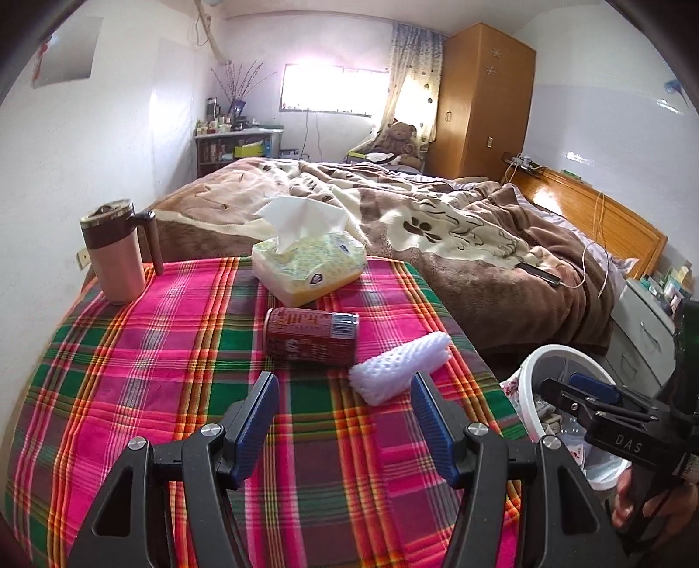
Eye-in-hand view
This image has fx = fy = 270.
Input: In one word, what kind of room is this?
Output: Bedroom
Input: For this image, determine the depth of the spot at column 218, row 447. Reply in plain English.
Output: Close to 68 millimeters.
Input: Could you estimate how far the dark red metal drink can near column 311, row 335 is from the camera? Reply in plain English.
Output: Depth: 232 millimeters.
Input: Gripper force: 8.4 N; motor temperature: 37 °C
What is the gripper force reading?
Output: 8.4 N
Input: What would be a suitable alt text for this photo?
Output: A robot gripper faces a plaid-covered table holding several household items, with an unmade bed behind it.
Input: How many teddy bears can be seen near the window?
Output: There is one teddy bear near the window.
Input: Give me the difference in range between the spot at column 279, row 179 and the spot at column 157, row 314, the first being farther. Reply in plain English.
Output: My estimate is 778 millimeters.
